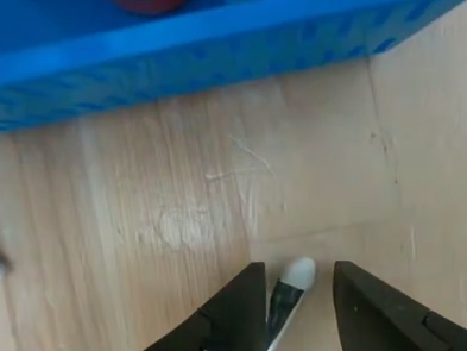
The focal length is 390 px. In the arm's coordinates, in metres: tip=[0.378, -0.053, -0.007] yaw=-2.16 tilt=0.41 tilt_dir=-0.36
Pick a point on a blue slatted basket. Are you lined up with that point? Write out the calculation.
Blue slatted basket: at (10, 61)
Going straight down, the gripper lands at: (305, 278)
Error right in the picture ≈ -0.042 m
Error up in the picture ≈ 0.039 m
Picture right, in the arm's axes = (cos(yaw), sin(yaw)) = (cos(-2.16), sin(-2.16)) = (-0.556, -0.831)
Picture up, in the arm's axes = (-sin(yaw), cos(yaw)) = (0.831, -0.556)
Move = error right × picture right + error up × picture up = -0.042 × (-0.556, -0.831) + 0.039 × (0.831, -0.556) = (0.056, 0.013) m
Target = tip + move = (0.378, -0.053) + (0.056, 0.013) = (0.434, -0.040) m
Length of the move = √(0.056² + 0.013²) = 0.057 m
Lined up (within 0.02 m)? 0.057 ≥ 0.02, so no
